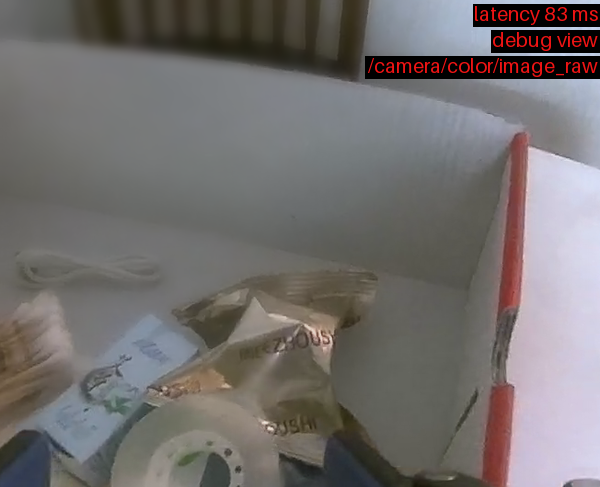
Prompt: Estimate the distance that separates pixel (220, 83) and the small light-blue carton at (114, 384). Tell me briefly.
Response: roughly 13.6 cm

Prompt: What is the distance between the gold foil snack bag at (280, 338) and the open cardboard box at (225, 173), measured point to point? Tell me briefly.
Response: I get 9.8 cm.

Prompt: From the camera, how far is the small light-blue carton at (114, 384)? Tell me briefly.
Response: That's 26.7 cm.

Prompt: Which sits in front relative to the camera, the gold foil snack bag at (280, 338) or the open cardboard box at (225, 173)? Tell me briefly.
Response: The gold foil snack bag is closest.

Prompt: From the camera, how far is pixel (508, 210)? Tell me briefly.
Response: 24.8 cm.

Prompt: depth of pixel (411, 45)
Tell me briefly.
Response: 110.1 cm, roughly.

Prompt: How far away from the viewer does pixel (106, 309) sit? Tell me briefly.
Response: Maybe 33.1 cm.

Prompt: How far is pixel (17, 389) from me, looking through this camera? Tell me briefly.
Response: I'd say 27.7 cm.

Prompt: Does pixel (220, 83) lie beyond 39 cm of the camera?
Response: No.

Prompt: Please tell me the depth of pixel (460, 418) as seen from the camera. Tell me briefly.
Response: Approximately 25.5 cm.

